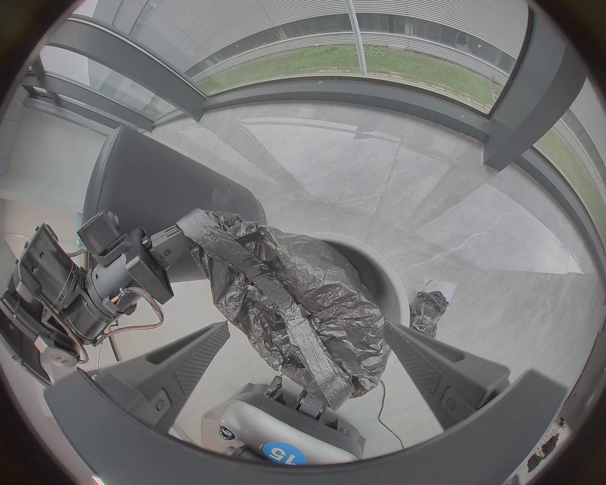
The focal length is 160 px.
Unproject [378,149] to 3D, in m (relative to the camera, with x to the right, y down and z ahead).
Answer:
(0.212, -0.259, 0.391)

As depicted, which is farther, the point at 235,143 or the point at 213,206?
the point at 235,143

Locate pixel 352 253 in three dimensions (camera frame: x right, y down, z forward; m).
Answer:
(0.064, 0.013, 0.205)

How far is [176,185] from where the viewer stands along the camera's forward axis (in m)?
0.222

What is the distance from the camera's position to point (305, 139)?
48.1cm

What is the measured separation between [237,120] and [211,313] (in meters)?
0.873

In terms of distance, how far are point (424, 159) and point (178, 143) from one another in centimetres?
138.3

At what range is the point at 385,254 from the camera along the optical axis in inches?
14.98

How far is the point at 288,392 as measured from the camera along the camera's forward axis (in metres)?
0.400

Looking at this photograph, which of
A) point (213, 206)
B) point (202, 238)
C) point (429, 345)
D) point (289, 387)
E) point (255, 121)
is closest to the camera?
point (429, 345)

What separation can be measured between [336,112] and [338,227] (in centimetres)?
38.9

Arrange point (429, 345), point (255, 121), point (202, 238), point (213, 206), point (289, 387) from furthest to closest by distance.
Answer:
point (255, 121) > point (289, 387) > point (213, 206) > point (202, 238) > point (429, 345)

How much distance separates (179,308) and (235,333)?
0.419 m

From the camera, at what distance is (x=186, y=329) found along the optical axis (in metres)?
0.663

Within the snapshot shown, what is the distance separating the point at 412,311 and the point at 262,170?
611 mm

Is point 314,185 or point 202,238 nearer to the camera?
point 202,238

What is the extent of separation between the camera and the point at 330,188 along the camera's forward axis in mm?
440

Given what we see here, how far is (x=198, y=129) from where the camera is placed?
0.768 metres

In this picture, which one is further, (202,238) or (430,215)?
(430,215)

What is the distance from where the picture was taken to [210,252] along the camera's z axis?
0.447 ft

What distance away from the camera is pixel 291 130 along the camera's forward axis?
0.503 m

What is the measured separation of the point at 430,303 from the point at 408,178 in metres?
0.306

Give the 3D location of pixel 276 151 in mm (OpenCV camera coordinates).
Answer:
(-91, -318, 520)
